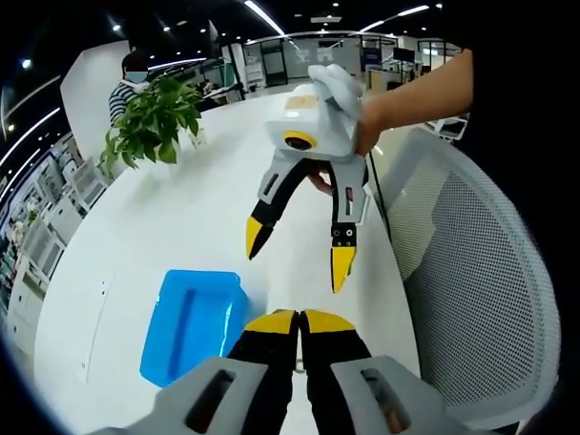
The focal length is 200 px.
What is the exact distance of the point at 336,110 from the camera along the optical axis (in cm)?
14.5

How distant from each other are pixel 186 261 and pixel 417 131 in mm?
468

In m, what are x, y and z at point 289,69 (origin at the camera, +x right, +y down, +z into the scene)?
(-0.061, -4.306, 4.705)

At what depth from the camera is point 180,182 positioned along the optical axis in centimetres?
55.6

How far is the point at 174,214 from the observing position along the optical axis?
44.3 centimetres

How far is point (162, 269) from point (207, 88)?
18.514ft

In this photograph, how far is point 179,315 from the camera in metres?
0.24

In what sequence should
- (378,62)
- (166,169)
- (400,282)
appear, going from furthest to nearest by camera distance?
1. (378,62)
2. (166,169)
3. (400,282)

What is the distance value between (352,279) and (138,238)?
486 millimetres

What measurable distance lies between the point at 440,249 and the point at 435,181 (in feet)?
0.34

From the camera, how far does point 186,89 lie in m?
0.48

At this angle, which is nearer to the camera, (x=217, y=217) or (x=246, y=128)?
(x=217, y=217)

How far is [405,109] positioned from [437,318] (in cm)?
26.8

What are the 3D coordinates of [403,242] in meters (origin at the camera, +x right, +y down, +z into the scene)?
(0.195, 0.043, 0.305)

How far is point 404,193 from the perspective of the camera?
31.7cm

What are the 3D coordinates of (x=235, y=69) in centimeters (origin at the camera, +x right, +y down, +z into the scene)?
(-51.9, -136.1, 143.7)

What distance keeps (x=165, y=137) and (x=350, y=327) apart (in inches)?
24.41

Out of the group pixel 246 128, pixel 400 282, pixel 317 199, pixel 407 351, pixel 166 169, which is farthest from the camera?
pixel 246 128

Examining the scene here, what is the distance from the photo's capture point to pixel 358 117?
0.14m

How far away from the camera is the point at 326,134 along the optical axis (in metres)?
0.14

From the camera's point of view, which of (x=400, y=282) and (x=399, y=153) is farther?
(x=399, y=153)

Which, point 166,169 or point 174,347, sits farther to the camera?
point 166,169

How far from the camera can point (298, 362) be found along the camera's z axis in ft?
0.62
